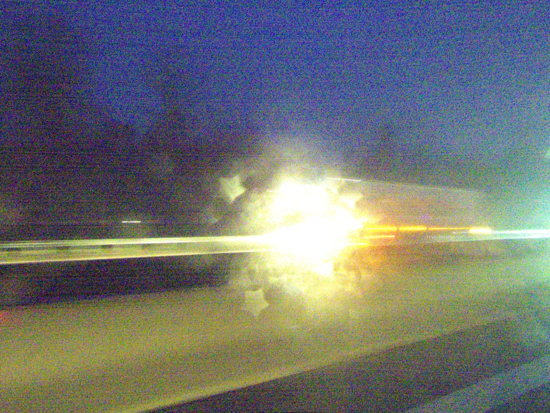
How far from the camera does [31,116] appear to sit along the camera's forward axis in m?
23.8

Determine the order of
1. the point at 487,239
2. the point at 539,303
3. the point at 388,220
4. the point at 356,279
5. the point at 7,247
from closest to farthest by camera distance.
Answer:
the point at 356,279
the point at 539,303
the point at 487,239
the point at 7,247
the point at 388,220

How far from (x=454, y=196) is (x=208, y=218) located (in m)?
24.8

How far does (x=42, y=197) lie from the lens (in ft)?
79.9

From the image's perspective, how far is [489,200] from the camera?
26478mm

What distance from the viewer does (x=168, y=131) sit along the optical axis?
31.8 metres

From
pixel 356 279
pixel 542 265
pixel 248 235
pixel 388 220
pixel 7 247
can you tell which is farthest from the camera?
pixel 248 235

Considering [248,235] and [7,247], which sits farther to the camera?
[248,235]

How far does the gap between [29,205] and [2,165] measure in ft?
9.63

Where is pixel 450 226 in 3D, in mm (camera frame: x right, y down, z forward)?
(12986, 1406, 24265)

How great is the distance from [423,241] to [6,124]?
88.7ft

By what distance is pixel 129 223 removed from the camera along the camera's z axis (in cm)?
2875

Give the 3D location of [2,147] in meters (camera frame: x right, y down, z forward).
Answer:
(-16.17, -3.35, 21.13)

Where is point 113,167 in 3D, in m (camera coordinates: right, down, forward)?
(-17.79, -4.16, 38.50)

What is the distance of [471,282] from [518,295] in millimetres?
1115

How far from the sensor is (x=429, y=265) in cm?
442

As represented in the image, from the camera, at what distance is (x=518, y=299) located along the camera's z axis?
5.10m

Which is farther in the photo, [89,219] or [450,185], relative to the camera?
[89,219]

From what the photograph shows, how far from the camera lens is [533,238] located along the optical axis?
7.45 metres

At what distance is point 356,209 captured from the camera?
20.4 meters

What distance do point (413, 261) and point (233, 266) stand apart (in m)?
2.55

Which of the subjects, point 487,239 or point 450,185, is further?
point 450,185

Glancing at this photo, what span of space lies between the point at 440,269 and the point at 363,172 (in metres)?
16.9
